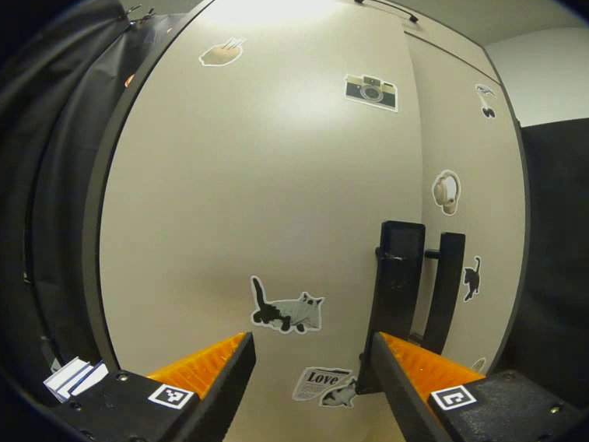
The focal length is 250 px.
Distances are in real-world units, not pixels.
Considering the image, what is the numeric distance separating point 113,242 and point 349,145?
0.19 m

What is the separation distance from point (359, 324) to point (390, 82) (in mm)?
236

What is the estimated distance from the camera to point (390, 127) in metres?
0.18

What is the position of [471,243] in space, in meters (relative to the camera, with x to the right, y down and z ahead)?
(0.188, 0.026, 0.215)

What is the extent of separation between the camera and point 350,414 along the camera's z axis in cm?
15.7

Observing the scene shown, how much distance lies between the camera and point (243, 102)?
163mm

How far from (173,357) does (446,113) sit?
0.38 m

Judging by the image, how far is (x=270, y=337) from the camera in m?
0.15

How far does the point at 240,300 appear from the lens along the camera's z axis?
0.15 meters

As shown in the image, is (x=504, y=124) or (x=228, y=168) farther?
(x=504, y=124)

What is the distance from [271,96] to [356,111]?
0.220ft

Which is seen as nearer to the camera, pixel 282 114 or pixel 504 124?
pixel 282 114

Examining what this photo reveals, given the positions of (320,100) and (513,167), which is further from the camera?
(513,167)

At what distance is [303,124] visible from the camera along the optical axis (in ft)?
0.55

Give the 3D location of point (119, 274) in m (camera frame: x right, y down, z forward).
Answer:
(-0.126, 0.041, 0.142)

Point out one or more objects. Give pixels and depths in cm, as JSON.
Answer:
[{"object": "grey cat sticker", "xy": [288, 309], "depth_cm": 15.8}, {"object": "pale grey cabinet", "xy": [254, 200], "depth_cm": 16.0}]

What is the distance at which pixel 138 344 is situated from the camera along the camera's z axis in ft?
0.46

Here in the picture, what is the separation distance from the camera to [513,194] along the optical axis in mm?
237
